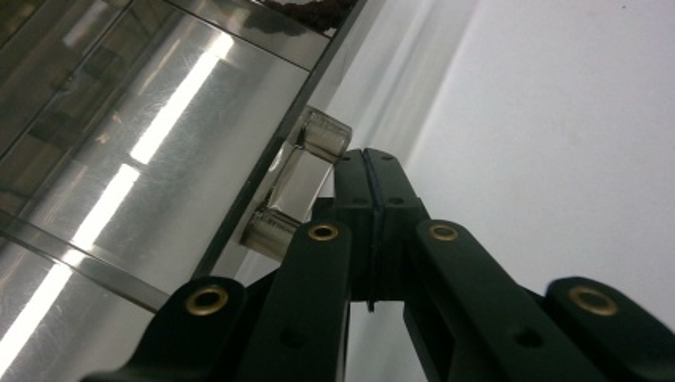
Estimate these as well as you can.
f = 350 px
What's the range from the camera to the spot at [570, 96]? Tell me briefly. Maybe 13.6 cm.
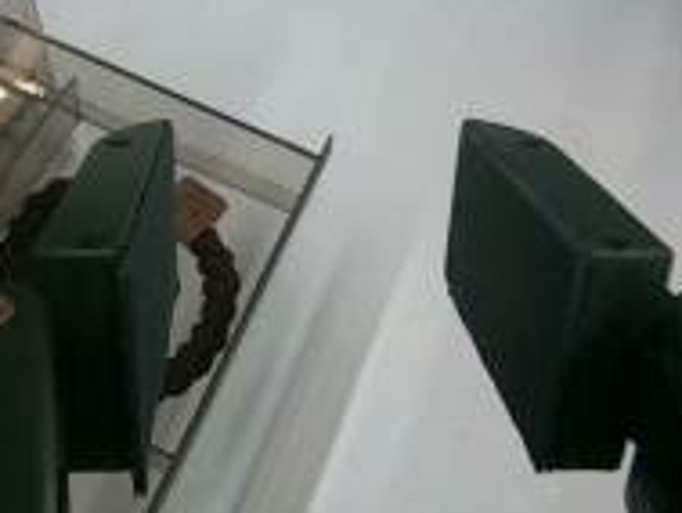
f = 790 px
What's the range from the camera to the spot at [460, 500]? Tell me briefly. Maybe 20.5 cm.
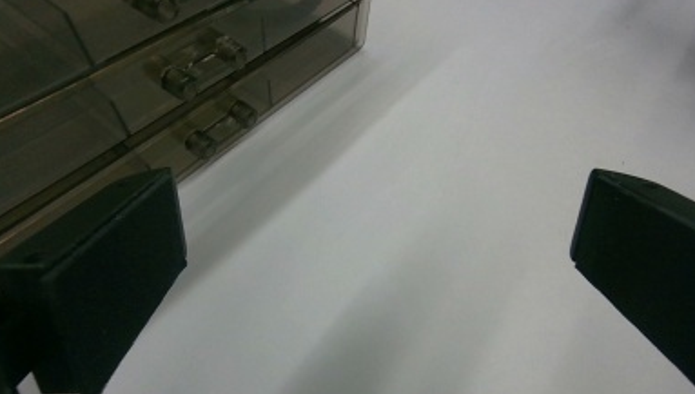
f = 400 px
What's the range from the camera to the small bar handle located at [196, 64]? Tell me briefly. Maybe 15.4 cm.
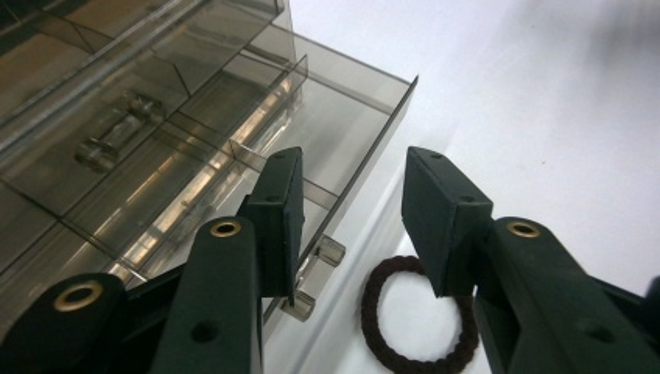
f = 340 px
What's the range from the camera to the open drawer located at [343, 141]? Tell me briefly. Maybe 23.1 cm.
